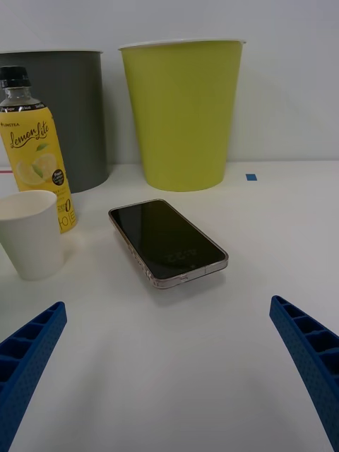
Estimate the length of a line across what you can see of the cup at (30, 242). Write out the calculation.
Real span ~ 9.9 cm
Opposite edges: (25, 191), (34, 279)
Span in the image = sqrt((34 - 25)**2 + (279 - 191)**2) = 88 px
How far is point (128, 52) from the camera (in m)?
0.407
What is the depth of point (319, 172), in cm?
55.6
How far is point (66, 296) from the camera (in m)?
0.282
